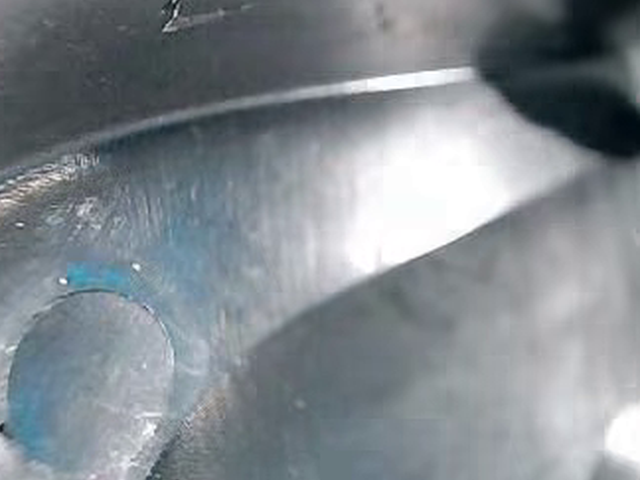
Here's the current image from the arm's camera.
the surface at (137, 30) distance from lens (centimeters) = 7
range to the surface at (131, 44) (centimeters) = 7
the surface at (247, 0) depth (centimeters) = 8
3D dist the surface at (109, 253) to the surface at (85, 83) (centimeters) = 2
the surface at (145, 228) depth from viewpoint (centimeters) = 7
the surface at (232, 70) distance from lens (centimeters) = 8
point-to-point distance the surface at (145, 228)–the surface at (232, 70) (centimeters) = 2
